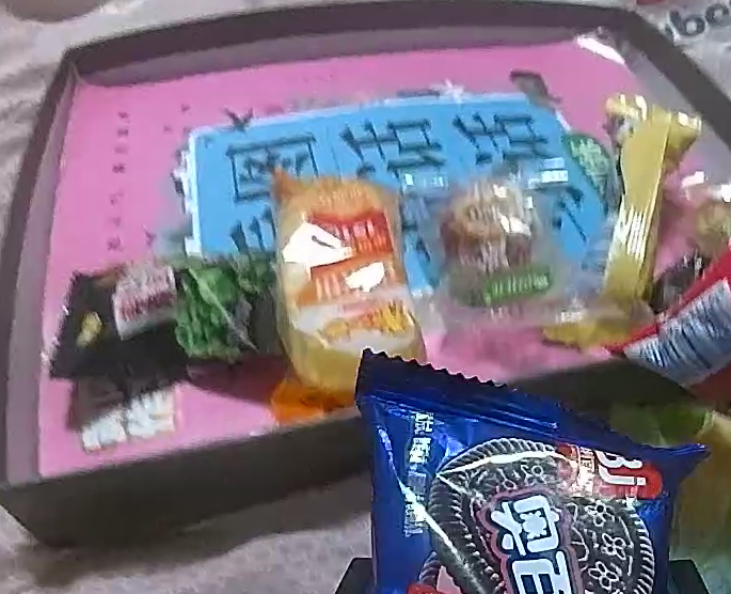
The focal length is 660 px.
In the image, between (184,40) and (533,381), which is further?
(184,40)

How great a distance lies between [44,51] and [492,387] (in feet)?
1.11

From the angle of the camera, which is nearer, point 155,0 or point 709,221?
point 709,221

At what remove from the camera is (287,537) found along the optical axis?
16.3cm

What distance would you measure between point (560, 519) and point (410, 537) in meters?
0.03

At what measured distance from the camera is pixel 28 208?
0.22 m

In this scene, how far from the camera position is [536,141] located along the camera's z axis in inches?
10.98

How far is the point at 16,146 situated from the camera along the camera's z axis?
0.27m

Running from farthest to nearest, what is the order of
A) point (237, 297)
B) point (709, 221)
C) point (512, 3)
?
point (512, 3)
point (709, 221)
point (237, 297)

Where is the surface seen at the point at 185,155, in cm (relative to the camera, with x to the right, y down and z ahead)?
(-7.7, -6.0, 26.7)

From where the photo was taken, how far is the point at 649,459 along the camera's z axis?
105 mm

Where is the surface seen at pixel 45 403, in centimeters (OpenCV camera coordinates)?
(-10.2, 2.8, 18.8)

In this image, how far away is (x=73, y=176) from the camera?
255 millimetres

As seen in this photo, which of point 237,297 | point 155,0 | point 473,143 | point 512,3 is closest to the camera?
point 237,297

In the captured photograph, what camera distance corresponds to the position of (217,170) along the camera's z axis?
26.1 cm

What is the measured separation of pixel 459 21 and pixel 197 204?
17.1cm

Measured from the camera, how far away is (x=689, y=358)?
134 millimetres

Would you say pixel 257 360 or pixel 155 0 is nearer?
pixel 257 360

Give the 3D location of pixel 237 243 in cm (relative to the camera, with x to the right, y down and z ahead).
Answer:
(-4.6, -2.0, 23.3)

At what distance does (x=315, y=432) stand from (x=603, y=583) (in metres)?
0.08

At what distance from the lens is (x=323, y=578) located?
6.18 inches

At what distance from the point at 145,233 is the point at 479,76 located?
17.6 cm

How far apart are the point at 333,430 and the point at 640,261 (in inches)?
4.40
